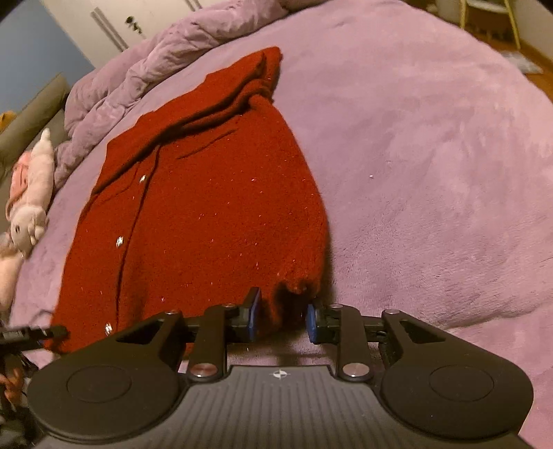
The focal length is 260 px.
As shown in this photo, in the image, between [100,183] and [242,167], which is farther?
[100,183]

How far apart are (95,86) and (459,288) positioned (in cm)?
161.4

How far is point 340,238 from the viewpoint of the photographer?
16.7 centimetres

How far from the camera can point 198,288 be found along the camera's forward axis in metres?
0.197

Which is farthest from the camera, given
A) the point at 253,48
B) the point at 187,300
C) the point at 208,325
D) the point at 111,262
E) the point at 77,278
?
the point at 253,48

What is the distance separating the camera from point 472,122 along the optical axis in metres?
0.166

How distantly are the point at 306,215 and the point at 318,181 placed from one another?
1.65 inches

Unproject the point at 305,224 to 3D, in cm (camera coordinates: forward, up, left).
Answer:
(17.7, 0.6, -1.8)

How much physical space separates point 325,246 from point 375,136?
0.391 ft

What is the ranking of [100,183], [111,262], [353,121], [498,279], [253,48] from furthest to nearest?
[253,48], [100,183], [111,262], [353,121], [498,279]

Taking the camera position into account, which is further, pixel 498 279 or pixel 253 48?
pixel 253 48

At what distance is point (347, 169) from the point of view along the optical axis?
199 mm

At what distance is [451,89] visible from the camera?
19.7 cm

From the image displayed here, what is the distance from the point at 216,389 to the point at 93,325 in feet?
0.956

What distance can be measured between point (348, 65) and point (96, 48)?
2.712 m

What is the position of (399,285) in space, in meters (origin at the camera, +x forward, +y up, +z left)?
(0.134, -0.030, -0.069)

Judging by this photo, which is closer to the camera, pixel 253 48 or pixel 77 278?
pixel 77 278

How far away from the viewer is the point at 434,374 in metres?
0.048

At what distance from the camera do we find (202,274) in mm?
202

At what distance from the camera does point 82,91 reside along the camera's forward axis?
1018 millimetres

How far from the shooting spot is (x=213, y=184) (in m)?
0.259

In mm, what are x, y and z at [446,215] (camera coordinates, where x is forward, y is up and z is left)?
(140, 12, -107)

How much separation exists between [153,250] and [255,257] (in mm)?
128
